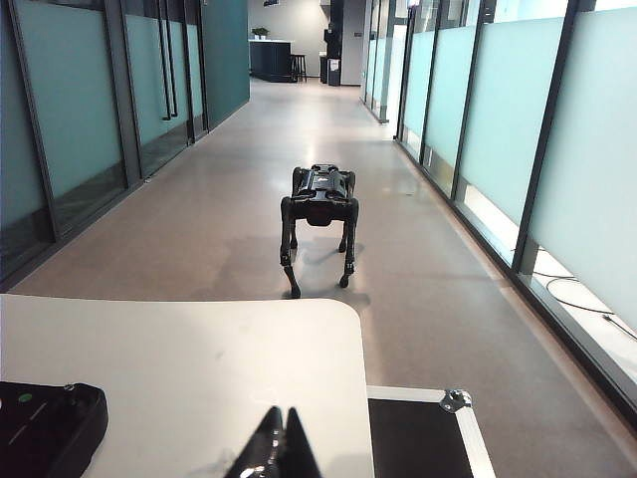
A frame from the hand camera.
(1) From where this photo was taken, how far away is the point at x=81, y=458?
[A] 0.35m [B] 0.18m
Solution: A
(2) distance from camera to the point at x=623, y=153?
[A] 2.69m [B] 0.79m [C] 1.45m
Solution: C
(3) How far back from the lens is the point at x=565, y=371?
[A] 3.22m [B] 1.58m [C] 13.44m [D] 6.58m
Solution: B
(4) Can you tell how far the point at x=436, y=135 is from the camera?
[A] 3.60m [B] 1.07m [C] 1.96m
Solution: A
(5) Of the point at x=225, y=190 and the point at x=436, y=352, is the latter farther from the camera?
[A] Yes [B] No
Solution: B
